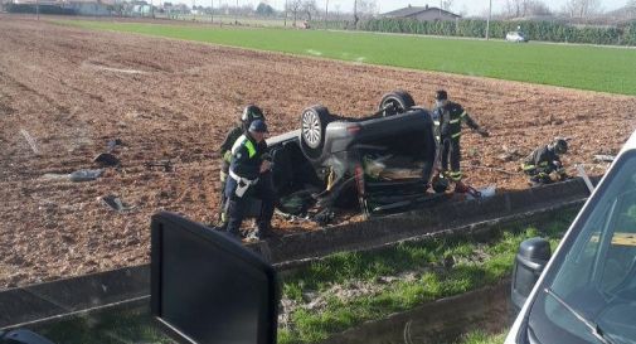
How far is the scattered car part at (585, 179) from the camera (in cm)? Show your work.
Opposite edges: (577, 164), (592, 192)
True span: about 18.1 cm
Span in the image = sqrt((592 - 577)^2 + (192 - 164)^2) = 32 px
Focal length: about 800 px
Depth = focal length * true span / span in the image = 800 * 18.1 / 32 = 452.5 cm
